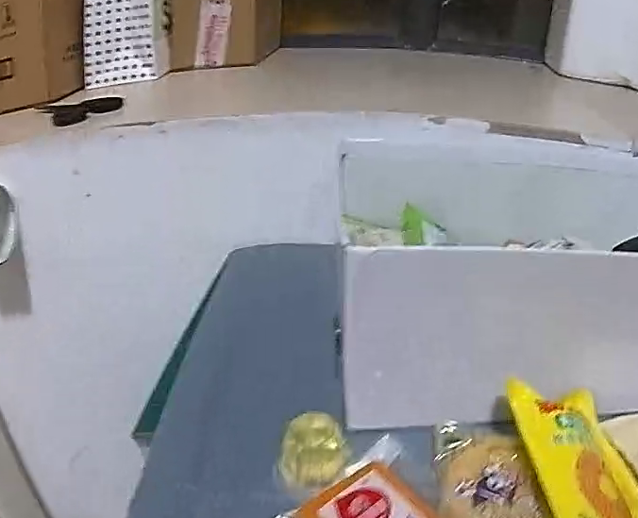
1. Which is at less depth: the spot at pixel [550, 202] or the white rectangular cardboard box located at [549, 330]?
white rectangular cardboard box located at [549, 330]
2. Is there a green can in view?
no
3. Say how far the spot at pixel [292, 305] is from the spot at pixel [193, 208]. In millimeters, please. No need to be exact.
166
